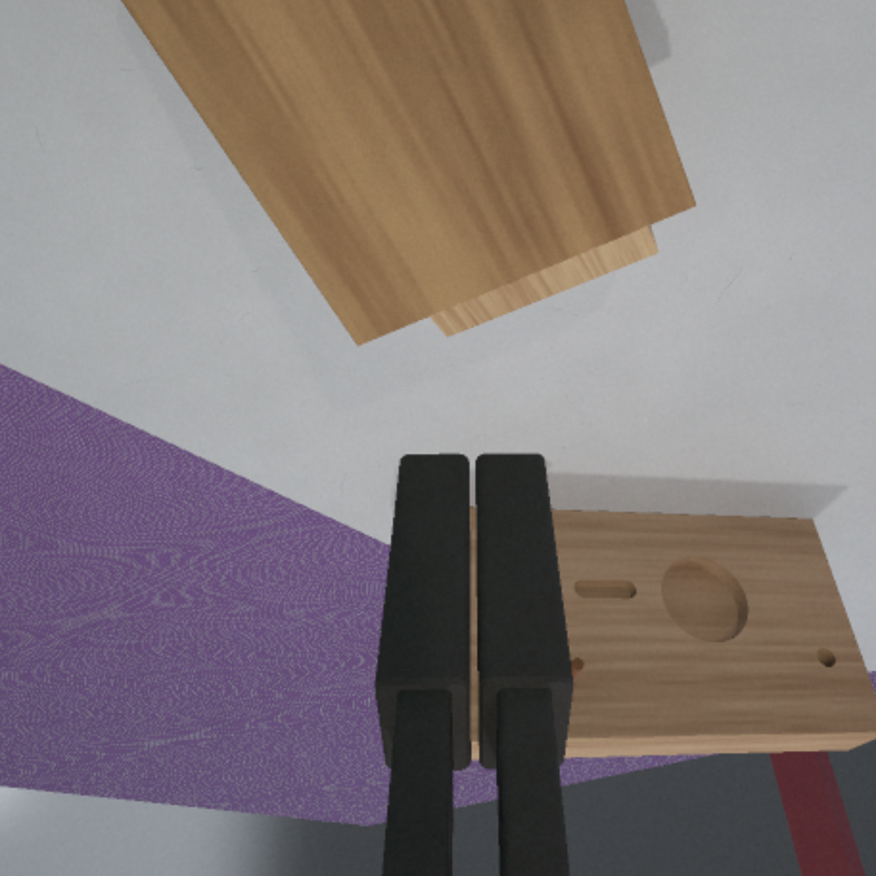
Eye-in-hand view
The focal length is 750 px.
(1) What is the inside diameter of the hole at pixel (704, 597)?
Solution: 0.045 meters
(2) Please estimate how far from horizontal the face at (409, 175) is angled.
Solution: 19°
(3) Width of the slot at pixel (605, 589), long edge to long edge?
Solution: 0.009 meters
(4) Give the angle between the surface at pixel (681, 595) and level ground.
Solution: 90°
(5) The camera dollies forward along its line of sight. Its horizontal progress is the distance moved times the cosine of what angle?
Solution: 35°
